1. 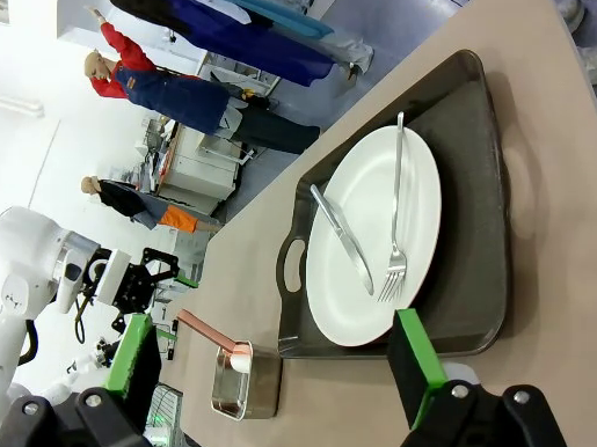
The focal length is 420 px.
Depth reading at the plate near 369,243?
0.48 m or so.
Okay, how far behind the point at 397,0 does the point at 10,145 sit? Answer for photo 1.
The point at 10,145 is farther by 2.22 m.
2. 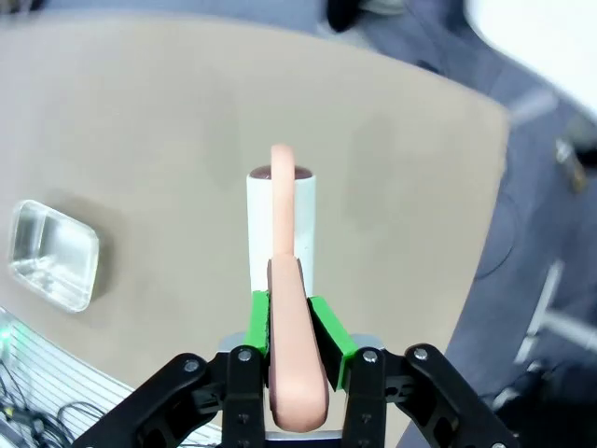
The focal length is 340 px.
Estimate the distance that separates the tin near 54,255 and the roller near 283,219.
About 0.49 m apart.
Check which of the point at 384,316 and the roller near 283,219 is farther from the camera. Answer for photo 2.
I think the point at 384,316.
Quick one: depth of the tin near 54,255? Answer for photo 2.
Close to 0.46 m.
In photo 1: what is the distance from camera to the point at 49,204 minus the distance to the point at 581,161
4.38 m behind.
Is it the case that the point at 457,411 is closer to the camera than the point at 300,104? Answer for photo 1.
Yes.
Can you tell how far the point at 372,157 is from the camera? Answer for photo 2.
Around 0.44 m.
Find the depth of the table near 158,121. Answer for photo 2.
Around 0.45 m.
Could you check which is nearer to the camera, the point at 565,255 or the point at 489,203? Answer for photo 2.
The point at 489,203, it seems.
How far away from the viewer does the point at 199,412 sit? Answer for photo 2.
Depth: 0.10 m.
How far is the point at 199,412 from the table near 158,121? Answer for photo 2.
It's about 0.45 m.
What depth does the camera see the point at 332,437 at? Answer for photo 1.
I'd estimate 0.46 m.
